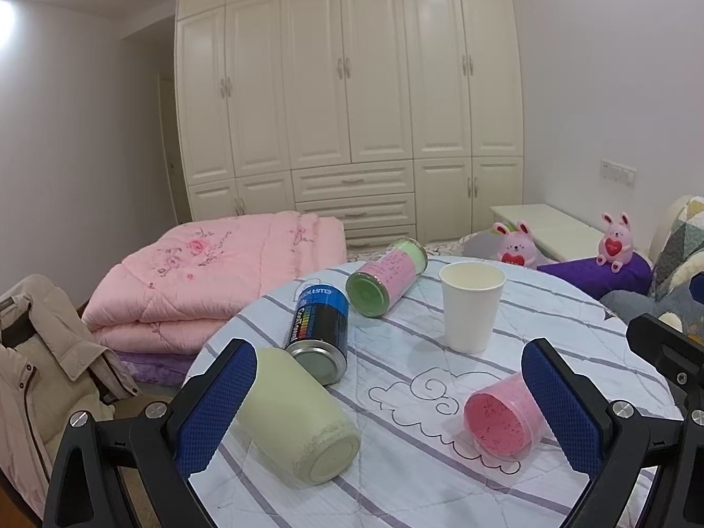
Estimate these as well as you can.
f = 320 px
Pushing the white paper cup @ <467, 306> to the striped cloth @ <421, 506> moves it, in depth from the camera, closer
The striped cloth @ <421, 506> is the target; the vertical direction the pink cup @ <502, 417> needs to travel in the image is down.
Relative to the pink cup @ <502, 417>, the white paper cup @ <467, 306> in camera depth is farther.
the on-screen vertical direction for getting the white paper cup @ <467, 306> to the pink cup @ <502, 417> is down
